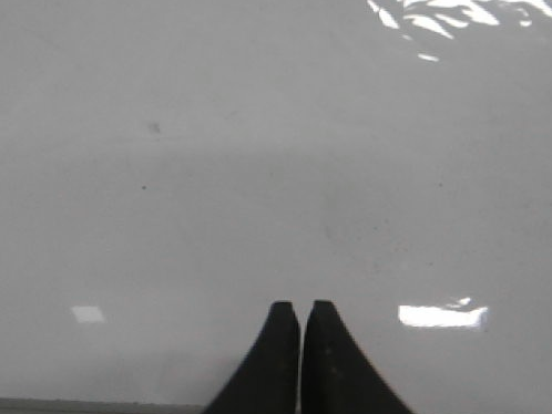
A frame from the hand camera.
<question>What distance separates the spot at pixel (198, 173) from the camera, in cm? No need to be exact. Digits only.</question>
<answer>16</answer>
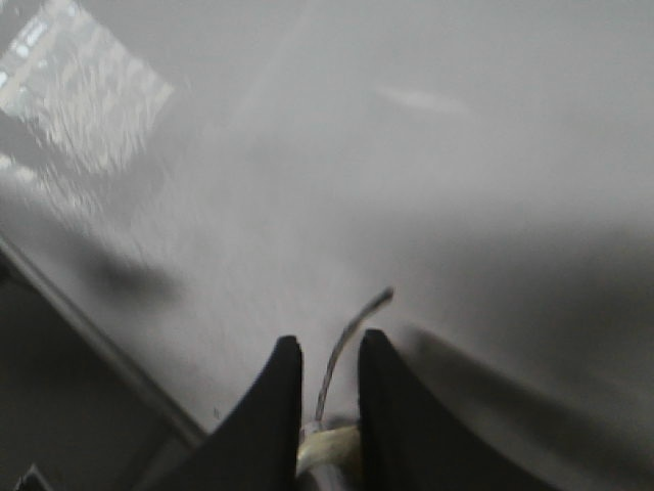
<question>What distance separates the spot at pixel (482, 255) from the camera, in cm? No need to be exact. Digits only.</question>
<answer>16</answer>
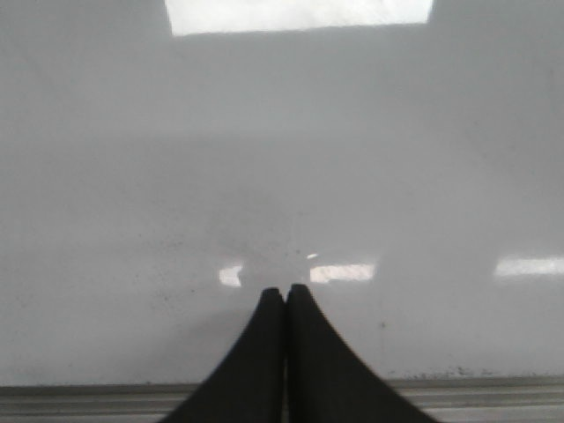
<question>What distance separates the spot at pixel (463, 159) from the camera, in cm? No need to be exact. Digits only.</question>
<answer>15</answer>
